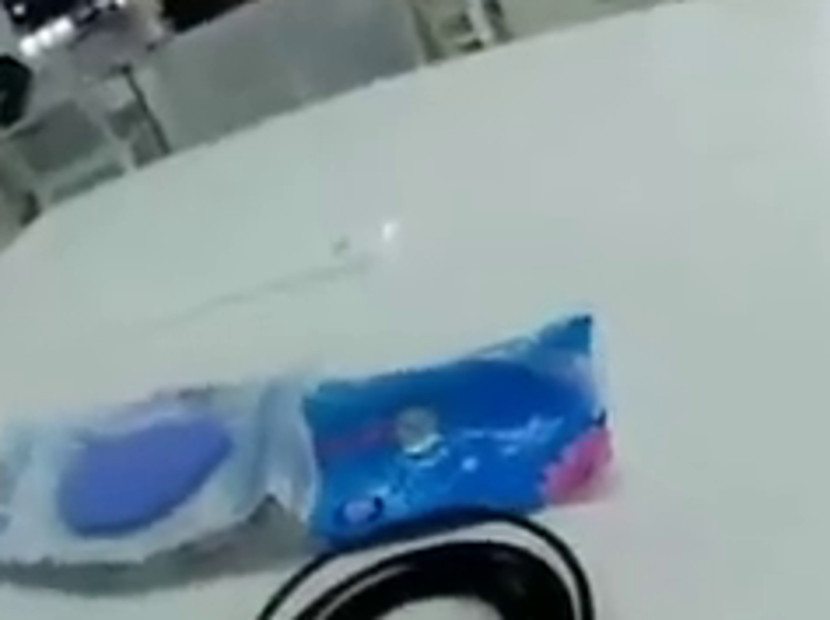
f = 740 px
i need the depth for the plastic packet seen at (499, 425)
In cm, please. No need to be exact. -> 29 cm or so.
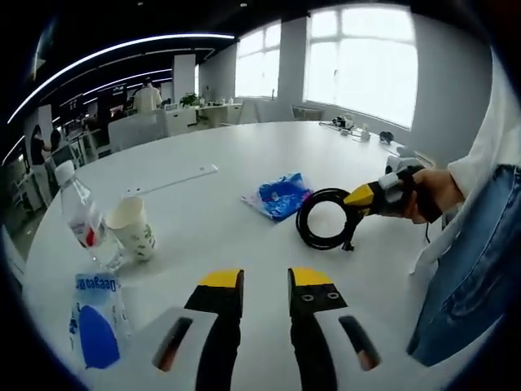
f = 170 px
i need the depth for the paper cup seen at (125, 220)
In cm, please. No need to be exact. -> 17 cm or so.
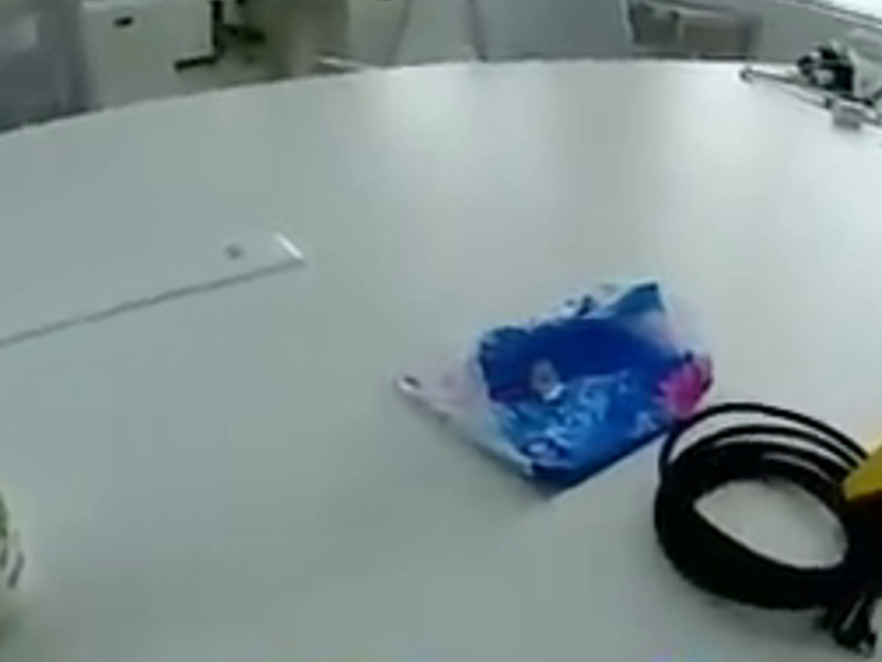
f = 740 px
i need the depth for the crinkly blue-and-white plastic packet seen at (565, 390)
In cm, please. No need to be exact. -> 35 cm or so.
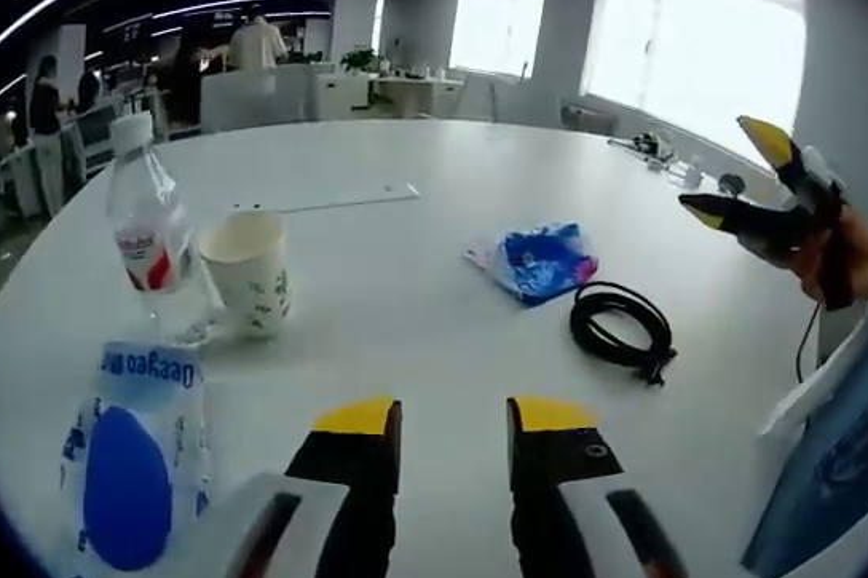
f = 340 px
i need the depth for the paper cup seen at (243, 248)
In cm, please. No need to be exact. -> 19 cm or so.
